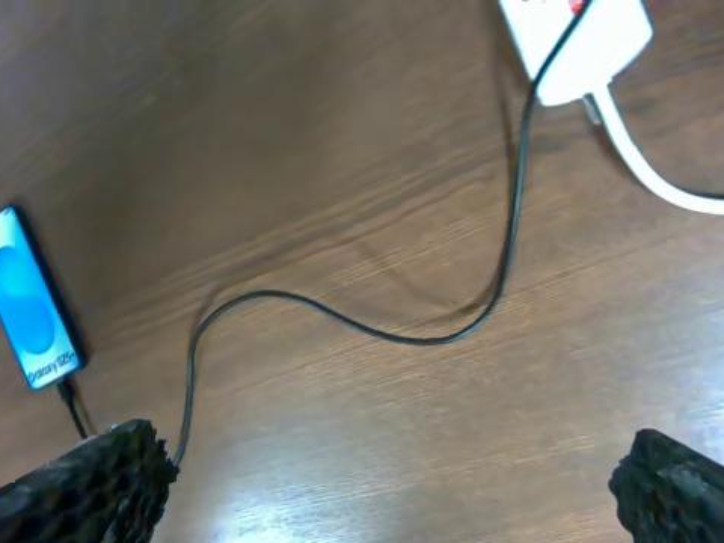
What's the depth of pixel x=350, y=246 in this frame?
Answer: about 0.349 m
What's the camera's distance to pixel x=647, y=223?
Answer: about 0.278 m
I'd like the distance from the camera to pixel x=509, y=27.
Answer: about 0.297 m
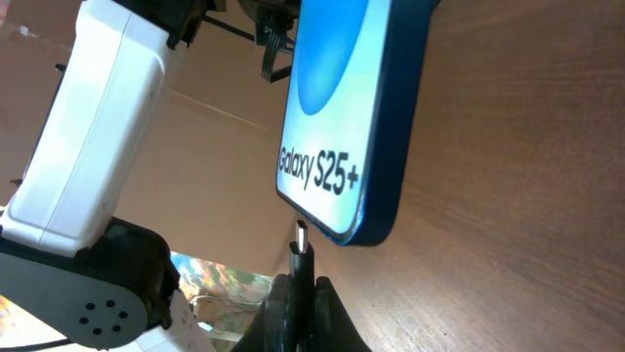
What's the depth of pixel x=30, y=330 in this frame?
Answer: about 0.231 m
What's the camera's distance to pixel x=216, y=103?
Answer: about 0.811 m
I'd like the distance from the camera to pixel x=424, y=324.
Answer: about 0.359 m
